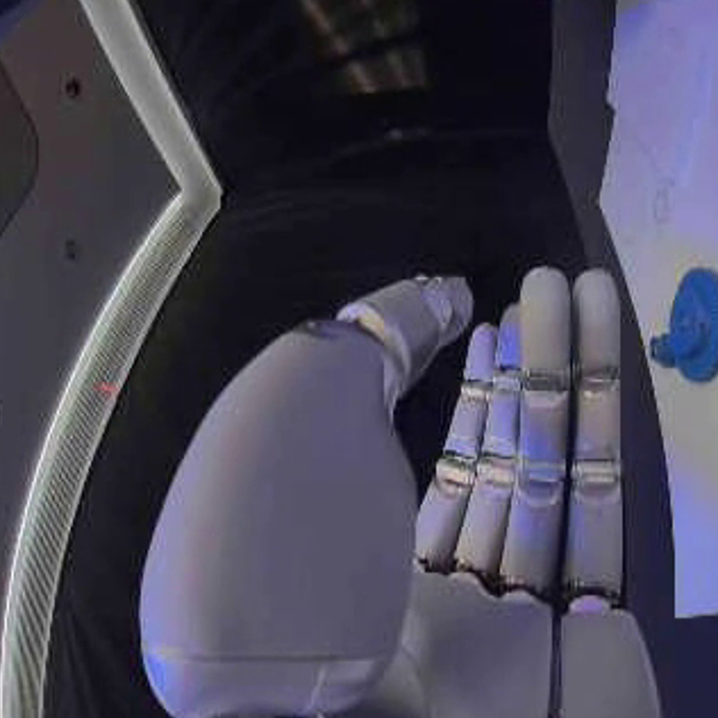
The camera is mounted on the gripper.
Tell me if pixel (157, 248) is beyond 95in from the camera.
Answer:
No
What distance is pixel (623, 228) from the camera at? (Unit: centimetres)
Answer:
~26.0cm
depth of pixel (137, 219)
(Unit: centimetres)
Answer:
~150.2cm
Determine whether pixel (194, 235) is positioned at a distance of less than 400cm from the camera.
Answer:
Yes
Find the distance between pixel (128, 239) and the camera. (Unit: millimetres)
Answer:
~1472mm
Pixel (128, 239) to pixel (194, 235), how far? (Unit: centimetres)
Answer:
~39.6cm
